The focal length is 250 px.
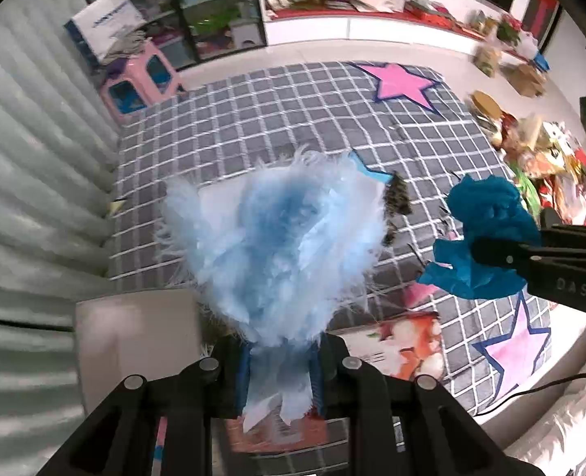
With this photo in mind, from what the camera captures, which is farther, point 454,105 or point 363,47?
point 363,47

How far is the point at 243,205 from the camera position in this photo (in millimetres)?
77

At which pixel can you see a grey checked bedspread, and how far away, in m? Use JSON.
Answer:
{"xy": [243, 110], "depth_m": 0.442}

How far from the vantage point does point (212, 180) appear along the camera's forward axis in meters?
0.39

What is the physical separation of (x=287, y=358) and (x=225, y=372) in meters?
0.03

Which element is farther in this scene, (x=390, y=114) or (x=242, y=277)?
(x=390, y=114)

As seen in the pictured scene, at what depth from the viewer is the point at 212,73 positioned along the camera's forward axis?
4.280 feet

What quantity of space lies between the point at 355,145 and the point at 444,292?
0.28 metres

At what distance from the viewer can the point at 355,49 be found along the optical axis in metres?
1.34

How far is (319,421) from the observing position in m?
0.15

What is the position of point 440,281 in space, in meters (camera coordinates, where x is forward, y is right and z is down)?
(0.148, 0.100, 0.028)

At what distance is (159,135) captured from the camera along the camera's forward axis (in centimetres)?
43.5

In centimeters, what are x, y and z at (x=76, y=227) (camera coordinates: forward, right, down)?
(73.6, -87.2, -5.7)

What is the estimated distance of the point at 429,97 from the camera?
17.83 inches

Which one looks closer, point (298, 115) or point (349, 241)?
point (349, 241)

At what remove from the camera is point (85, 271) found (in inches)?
29.21

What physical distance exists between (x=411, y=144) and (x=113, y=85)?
1.36m

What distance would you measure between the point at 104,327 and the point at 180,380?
11.12 inches
